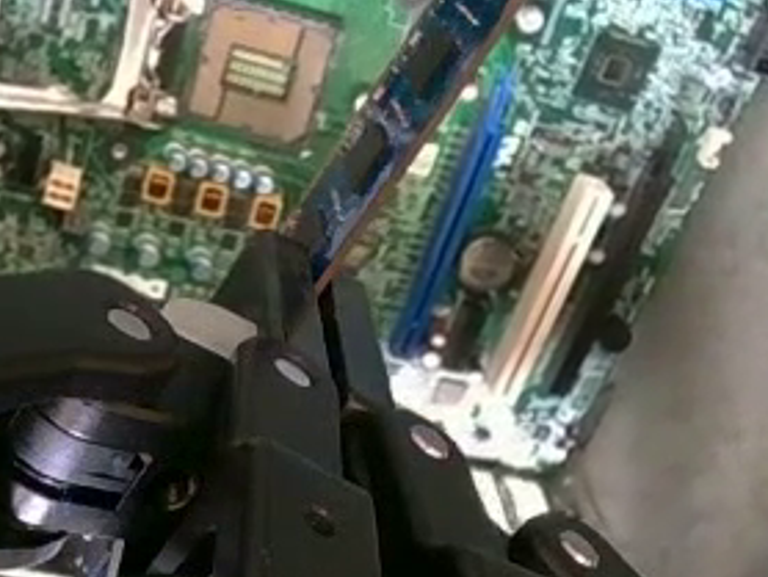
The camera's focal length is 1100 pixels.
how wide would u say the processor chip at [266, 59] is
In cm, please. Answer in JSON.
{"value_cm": 3.8}
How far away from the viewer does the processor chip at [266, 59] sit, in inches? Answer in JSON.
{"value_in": 13.5}
